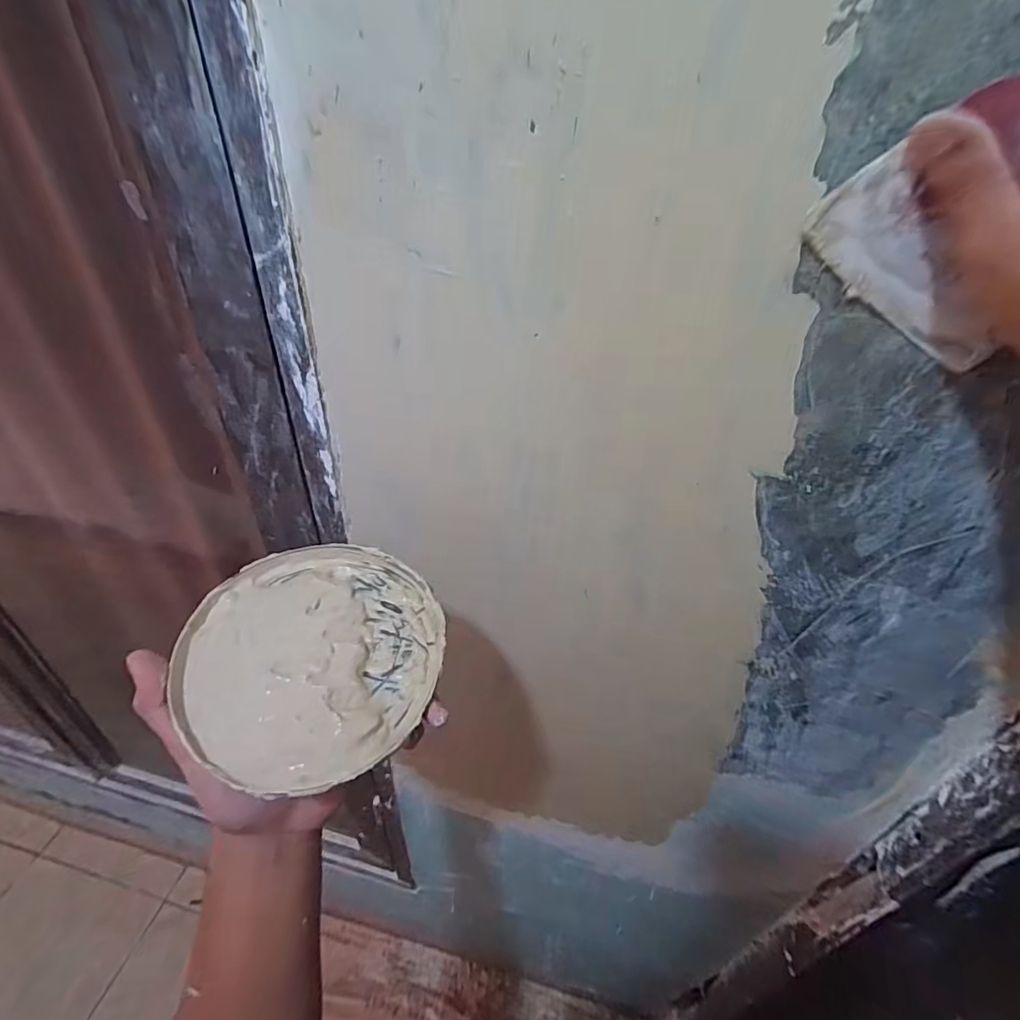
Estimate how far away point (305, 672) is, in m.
0.286
